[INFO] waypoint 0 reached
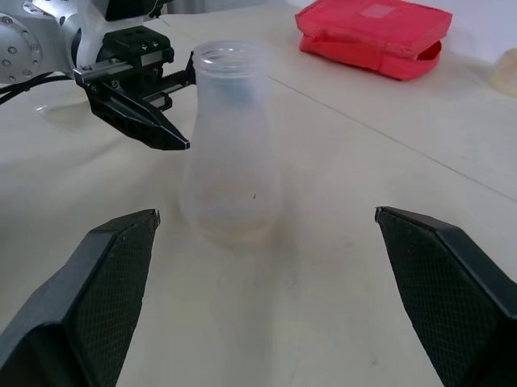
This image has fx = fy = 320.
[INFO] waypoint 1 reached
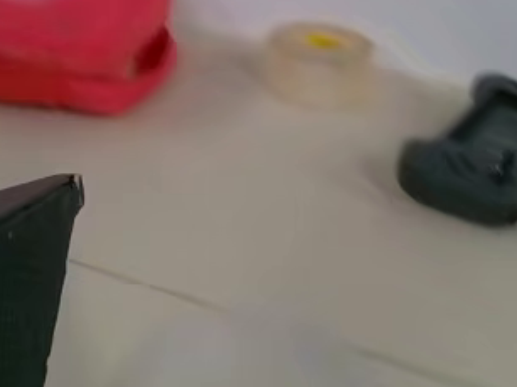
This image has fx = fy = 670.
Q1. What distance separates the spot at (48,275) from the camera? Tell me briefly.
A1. From the lens, the spot at (48,275) is about 3.5in away.

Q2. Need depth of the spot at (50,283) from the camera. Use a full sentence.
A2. Along the camera's viewing axis, the spot at (50,283) is 3.5in out.

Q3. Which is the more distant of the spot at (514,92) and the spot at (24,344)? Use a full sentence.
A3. Between the spot at (514,92) and the spot at (24,344), the greater distance from the camera belongs to the spot at (514,92).

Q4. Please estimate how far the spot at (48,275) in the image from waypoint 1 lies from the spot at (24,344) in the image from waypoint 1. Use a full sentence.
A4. A straight line from the spot at (48,275) in the image from waypoint 1 to the spot at (24,344) in the image from waypoint 1 would be 0.5in long.

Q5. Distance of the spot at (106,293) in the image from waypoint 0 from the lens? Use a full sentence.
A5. The camera sees the spot at (106,293) in the image from waypoint 0 at a depth of 2.6in.

